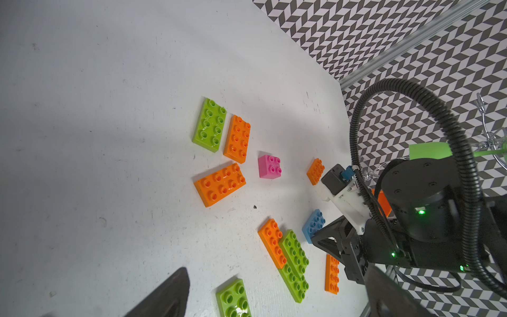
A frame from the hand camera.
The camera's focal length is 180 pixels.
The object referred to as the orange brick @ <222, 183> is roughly 6.2 centimeters long.
